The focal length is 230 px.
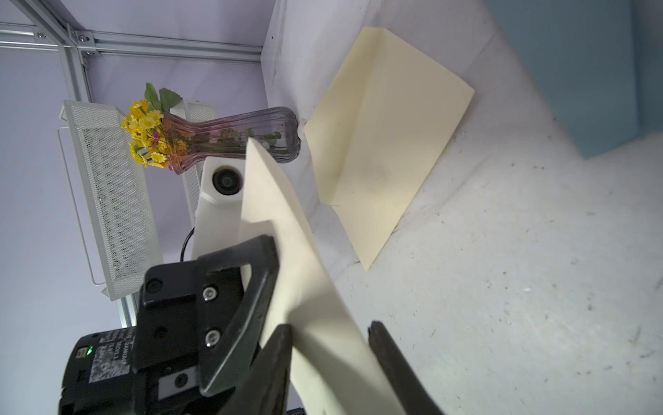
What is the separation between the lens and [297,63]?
1.295 ft

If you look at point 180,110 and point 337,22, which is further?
point 180,110

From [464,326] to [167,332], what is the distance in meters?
0.204

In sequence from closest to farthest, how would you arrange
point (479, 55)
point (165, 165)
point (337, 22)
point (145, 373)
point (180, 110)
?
1. point (145, 373)
2. point (479, 55)
3. point (337, 22)
4. point (165, 165)
5. point (180, 110)

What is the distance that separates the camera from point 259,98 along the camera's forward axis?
0.653 meters

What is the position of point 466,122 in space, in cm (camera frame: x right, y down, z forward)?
(9.2, -5.0, 15.4)

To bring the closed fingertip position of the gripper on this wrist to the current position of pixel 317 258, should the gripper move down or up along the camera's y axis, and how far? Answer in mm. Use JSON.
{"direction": "up", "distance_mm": 33}

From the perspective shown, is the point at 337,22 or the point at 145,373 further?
the point at 337,22

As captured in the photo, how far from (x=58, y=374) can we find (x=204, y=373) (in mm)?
700

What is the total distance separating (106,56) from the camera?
51.6 centimetres

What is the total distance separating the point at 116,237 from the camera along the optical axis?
48.2 centimetres

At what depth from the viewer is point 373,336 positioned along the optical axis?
86 mm

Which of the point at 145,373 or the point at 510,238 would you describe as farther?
the point at 510,238

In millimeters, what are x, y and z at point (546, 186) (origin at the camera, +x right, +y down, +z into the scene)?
(116, -8, 123)

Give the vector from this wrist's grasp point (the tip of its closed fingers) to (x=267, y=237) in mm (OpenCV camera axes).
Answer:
(-25, -37, 1)

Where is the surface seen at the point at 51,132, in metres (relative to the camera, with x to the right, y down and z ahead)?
(-0.568, -0.134, 0.477)

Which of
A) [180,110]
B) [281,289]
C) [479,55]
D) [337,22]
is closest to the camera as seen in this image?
[281,289]

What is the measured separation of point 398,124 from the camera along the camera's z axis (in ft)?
0.682

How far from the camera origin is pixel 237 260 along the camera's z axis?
11.0cm

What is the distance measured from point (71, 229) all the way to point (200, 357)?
615 mm

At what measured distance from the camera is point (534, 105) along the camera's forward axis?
0.398 ft

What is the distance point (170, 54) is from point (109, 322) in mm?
597

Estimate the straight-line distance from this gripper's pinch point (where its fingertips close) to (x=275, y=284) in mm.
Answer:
29

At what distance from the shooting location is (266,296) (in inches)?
3.74

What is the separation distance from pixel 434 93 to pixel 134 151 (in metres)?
0.423

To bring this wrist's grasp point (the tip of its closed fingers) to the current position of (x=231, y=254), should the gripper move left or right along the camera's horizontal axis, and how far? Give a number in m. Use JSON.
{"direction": "left", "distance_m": 0.048}
